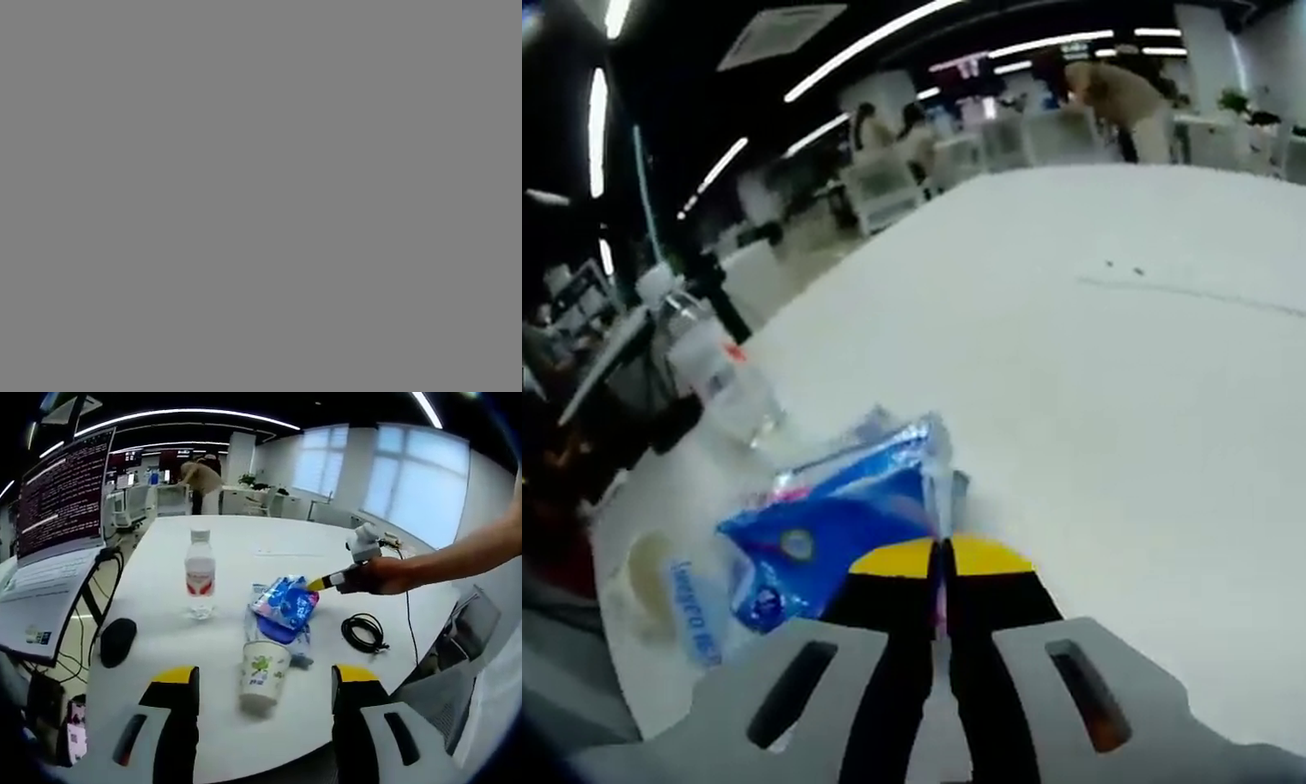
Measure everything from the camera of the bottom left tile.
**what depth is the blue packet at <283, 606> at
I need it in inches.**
14.0 in.

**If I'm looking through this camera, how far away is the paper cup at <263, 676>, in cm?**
20.5 cm.

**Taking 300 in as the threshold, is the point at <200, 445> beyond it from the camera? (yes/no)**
No.

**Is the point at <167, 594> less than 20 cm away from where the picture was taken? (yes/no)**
No.

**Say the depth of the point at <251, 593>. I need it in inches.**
17.0 in.

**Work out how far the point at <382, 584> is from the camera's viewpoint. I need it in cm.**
27.9 cm.

